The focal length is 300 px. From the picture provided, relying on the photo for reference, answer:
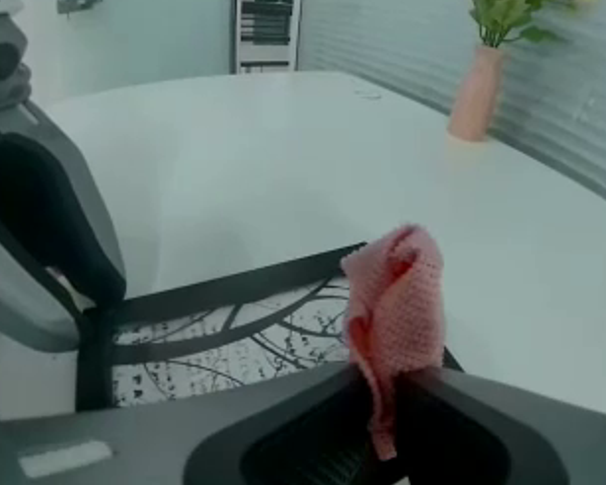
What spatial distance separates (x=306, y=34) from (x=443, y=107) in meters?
0.561

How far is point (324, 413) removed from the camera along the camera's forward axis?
82 mm

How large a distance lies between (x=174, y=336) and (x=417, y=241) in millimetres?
114

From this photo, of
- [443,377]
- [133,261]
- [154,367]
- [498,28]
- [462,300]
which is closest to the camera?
[443,377]

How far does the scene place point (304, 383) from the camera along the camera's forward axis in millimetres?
94

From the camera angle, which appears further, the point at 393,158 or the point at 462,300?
the point at 393,158

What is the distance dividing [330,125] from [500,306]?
0.953 feet

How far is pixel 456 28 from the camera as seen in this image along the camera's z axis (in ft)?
1.238

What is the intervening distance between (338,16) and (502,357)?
818 mm

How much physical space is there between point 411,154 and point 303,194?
0.475 feet

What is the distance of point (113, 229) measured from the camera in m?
0.150

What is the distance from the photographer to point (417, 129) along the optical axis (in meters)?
0.367

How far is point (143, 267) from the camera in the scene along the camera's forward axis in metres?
0.181

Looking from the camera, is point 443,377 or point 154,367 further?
point 154,367

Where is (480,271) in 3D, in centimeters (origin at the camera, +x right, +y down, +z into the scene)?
(11.6, 2.1, 17.3)

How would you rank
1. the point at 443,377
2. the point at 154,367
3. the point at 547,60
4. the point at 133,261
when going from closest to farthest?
the point at 443,377 → the point at 154,367 → the point at 133,261 → the point at 547,60

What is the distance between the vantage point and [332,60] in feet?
2.348

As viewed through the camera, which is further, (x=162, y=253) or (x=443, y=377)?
(x=162, y=253)

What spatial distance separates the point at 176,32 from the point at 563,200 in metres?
1.861

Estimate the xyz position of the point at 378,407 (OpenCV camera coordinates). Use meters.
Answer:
(0.025, 0.063, 0.103)

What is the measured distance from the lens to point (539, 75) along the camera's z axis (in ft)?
0.948

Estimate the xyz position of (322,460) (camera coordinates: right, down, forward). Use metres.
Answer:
(0.003, 0.065, 0.080)

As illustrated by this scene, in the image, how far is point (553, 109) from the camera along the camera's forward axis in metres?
0.289
